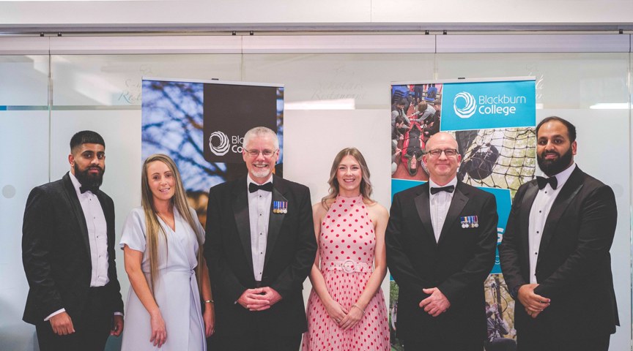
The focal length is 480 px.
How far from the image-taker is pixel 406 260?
3.15 m

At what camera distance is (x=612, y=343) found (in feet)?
15.7

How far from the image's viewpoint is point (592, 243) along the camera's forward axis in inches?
113

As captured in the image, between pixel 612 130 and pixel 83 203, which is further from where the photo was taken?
pixel 612 130

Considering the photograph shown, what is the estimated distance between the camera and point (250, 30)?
4809 millimetres

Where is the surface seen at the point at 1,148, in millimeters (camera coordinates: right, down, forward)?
(-3199, -279, 4910)

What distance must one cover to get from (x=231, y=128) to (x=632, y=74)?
4021 mm

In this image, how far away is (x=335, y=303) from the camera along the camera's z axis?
10.5 feet

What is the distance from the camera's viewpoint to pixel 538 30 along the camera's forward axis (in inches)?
187

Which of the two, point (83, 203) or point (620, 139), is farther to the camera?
point (620, 139)

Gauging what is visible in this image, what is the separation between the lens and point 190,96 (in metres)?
3.88

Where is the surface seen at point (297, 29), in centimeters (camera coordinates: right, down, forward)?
(-19, -144, 476)

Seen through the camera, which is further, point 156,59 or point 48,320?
point 156,59

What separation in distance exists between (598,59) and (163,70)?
14.4ft

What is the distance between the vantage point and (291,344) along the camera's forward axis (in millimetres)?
3178

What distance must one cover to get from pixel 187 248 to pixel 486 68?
3.40 meters

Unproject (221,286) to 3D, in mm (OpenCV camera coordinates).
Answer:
(-610, 713, 3104)

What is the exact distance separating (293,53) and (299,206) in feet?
7.04

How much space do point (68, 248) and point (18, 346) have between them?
2356 millimetres

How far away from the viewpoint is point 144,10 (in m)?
4.71

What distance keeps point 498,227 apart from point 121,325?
9.85 ft
